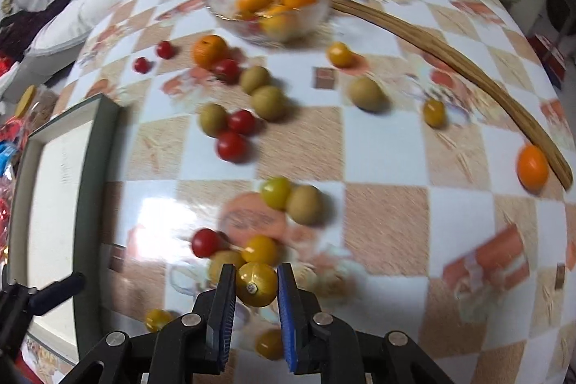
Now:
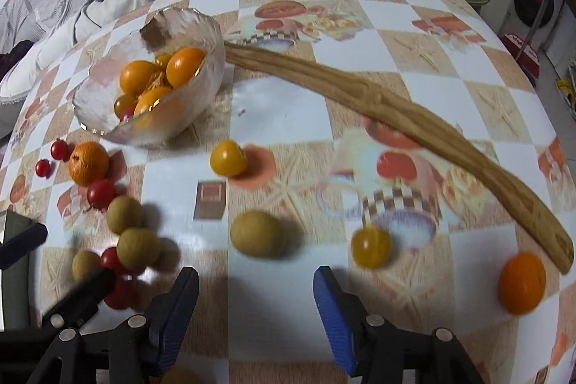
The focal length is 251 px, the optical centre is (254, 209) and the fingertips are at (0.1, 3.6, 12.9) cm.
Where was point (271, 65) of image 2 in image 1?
[357, 10]
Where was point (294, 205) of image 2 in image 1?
[382, 86]
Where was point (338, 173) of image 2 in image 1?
[407, 74]
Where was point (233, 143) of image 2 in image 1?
[343, 45]
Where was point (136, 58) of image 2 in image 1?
out of view
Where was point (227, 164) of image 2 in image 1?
[339, 57]
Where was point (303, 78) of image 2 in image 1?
[380, 21]
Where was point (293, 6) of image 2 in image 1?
out of view
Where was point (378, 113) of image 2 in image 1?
[430, 48]
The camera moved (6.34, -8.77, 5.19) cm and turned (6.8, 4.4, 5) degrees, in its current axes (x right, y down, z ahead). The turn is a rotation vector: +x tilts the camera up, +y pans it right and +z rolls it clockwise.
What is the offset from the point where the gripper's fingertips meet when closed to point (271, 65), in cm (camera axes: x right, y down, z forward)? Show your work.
In image 1: (357, 10)
Lens distortion: too large to triangulate
Depth by eye ≈ 16.5 cm
Right of the camera ≈ 1.2 cm
Down from the camera ≈ -10.8 cm
From the fingertips = (right, down, depth) − fingertips = (1.2, -10.8, 16.5) − (0.1, 3.6, 12.9) = (1.1, -14.4, 3.6) cm
If I closed now, would that point be between the fingertips? no
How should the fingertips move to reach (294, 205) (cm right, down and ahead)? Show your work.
In image 1: (382, 86)
Lens distortion: too large to triangulate
Depth by eye ≈ 13.9 cm
Right of the camera = (x − centre x) × depth ÷ focal length = (294 − 254) × 13.9 ÷ 251 = 2.2 cm
Down from the camera = (y − centre y) × depth ÷ focal length = (205 − 209) × 13.9 ÷ 251 = -0.2 cm
From the fingertips = (right, down, depth) − fingertips = (2.2, -0.2, 13.9) − (0.1, 3.6, 12.9) = (2.1, -3.8, 1.0) cm
If I closed now, would that point be between the fingertips? no
